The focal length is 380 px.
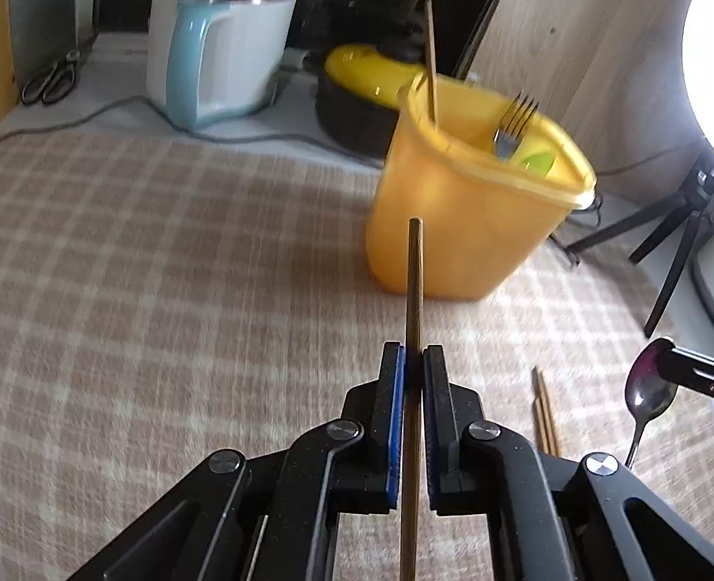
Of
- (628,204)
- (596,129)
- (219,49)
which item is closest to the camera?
(219,49)

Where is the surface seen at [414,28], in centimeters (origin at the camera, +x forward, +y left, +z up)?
(47.7, -7.6, 39.6)

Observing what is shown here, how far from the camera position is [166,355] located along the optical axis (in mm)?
228

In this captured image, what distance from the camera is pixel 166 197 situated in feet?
0.99

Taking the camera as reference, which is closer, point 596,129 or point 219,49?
point 219,49

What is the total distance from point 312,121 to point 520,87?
293 millimetres

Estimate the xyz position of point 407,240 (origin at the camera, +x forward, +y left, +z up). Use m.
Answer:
(0.259, -0.034, 0.035)

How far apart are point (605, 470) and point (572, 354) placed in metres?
0.30

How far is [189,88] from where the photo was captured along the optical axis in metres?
0.30

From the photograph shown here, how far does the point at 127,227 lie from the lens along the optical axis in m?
0.27

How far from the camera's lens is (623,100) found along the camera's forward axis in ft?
1.45

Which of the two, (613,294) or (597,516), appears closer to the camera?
(597,516)

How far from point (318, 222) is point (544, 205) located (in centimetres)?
19.1

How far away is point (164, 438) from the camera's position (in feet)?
0.65

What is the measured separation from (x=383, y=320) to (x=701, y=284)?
1.995 ft

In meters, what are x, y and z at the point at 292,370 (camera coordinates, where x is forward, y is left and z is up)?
(0.248, 0.043, -0.053)

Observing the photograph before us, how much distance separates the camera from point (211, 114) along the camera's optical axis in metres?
0.36

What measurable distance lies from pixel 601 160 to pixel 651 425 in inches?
18.13

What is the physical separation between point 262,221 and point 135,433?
198mm

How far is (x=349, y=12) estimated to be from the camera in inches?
17.91

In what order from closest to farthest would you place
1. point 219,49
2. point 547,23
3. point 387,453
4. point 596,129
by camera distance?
point 387,453 < point 219,49 < point 547,23 < point 596,129

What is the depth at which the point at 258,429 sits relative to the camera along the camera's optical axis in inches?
8.60
